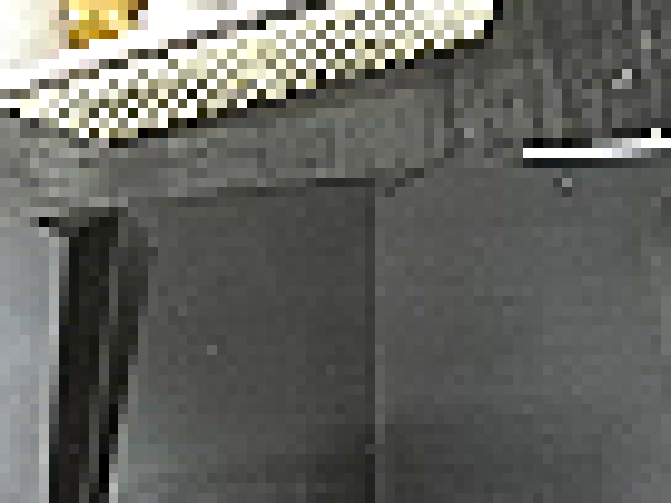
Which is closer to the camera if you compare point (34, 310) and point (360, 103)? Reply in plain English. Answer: I'd say point (34, 310).
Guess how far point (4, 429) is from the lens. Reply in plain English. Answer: Estimated at 19.1 inches.
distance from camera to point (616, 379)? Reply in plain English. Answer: 15.5 inches.
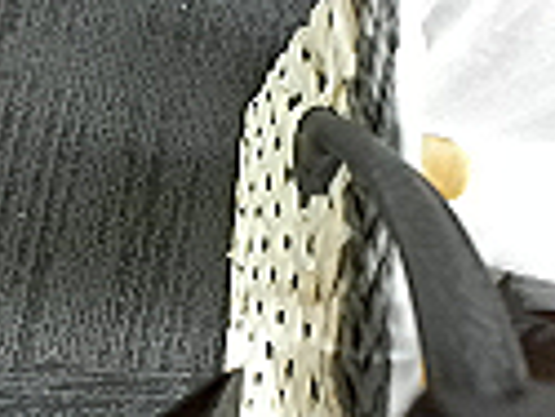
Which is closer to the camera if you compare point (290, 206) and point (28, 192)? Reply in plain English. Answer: I'd say point (290, 206).
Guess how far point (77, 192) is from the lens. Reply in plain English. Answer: Estimated at 9.7 inches.
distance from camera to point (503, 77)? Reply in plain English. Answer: 7.8 inches.
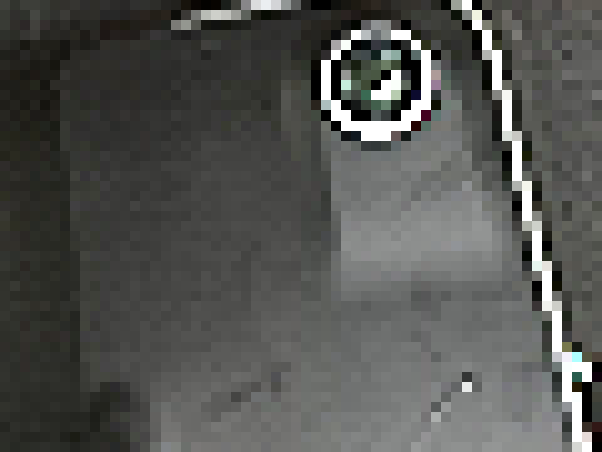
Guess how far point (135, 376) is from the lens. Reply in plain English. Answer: Estimated at 17.7 inches.
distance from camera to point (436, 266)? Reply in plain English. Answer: 16.8 inches.
